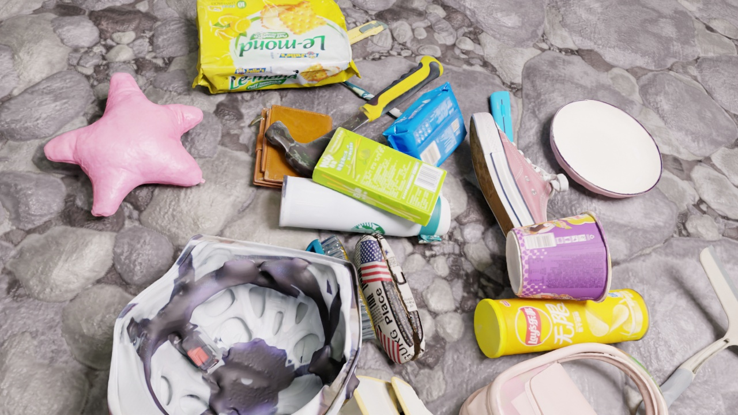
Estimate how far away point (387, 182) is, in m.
0.664
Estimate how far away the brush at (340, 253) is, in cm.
63.7
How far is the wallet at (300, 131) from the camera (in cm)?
74.4
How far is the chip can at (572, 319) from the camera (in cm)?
67.1
